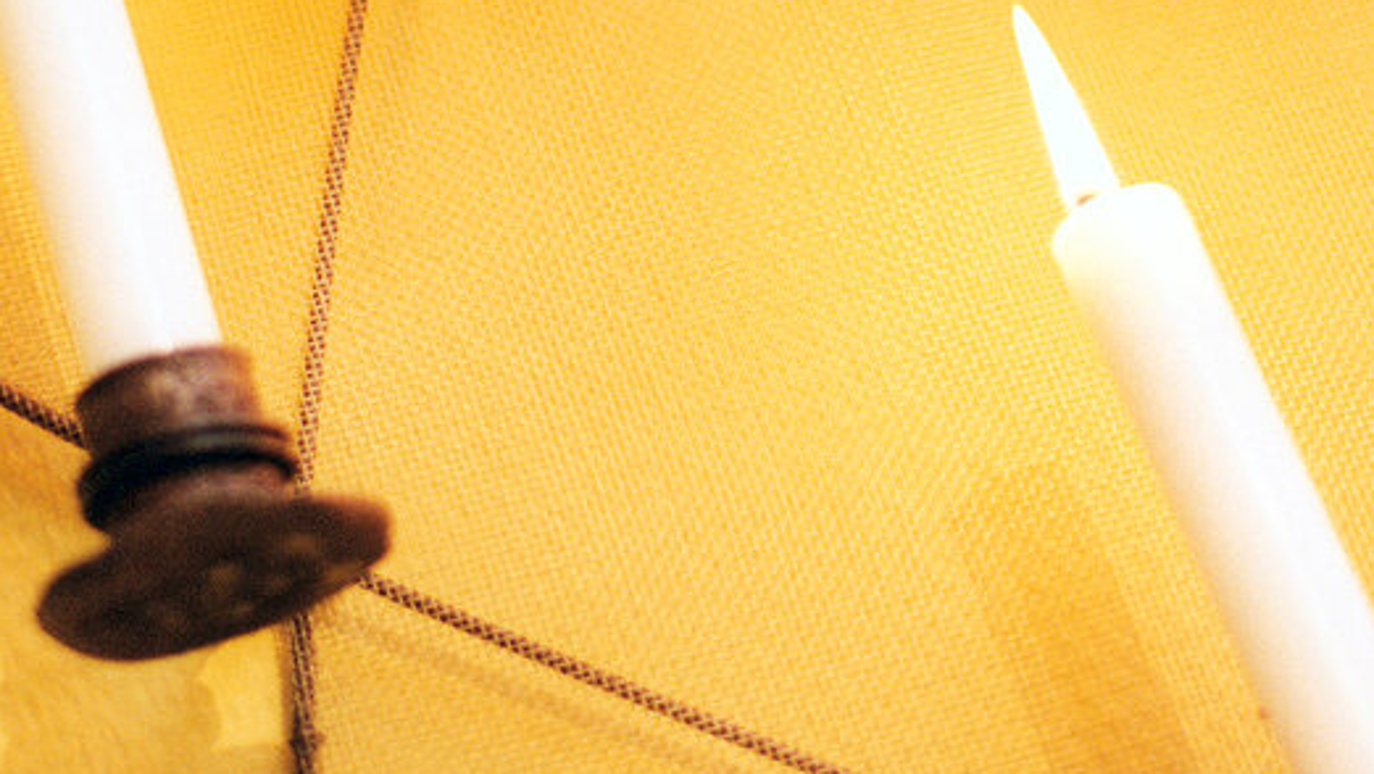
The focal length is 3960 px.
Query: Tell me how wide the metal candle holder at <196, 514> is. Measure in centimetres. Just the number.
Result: 3.5
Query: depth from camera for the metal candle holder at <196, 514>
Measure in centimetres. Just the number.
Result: 43.4
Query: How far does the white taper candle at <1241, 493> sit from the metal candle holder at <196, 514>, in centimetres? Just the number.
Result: 11.9
